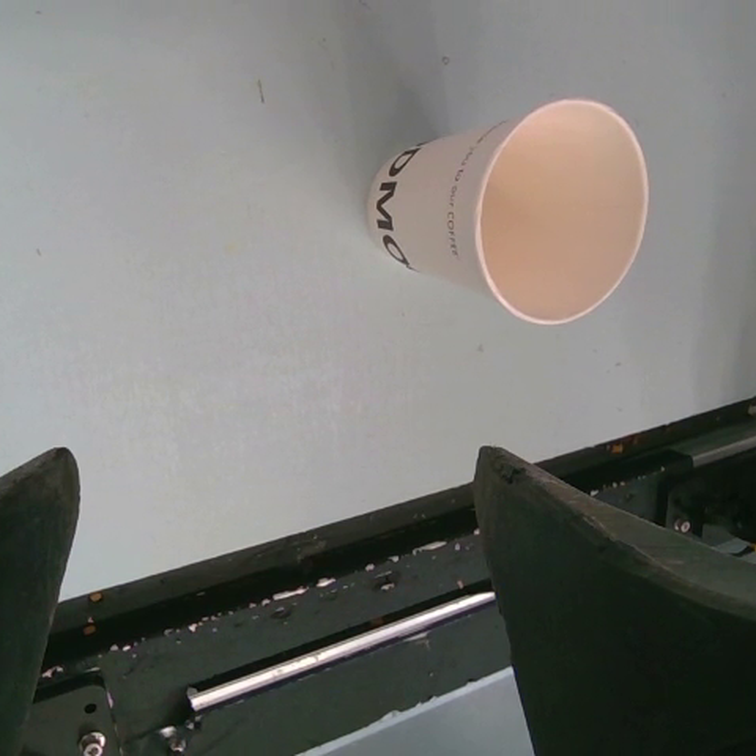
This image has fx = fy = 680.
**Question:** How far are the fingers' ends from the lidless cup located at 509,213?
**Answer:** around 25.1 centimetres

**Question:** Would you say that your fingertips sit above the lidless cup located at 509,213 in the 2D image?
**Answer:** no

